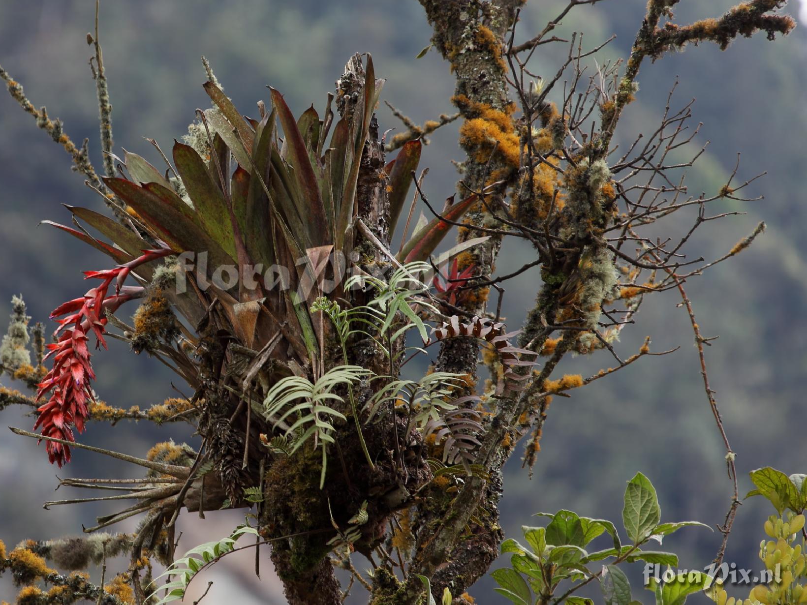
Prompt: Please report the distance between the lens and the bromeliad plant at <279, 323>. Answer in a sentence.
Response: The distance between the lens and the bromeliad plant at <279, 323> is 1.81m.

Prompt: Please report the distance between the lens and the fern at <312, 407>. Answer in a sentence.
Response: The distance between the lens and the fern at <312, 407> is 1.61m.

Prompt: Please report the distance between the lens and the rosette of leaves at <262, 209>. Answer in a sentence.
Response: The distance between the lens and the rosette of leaves at <262, 209> is 1.88m.

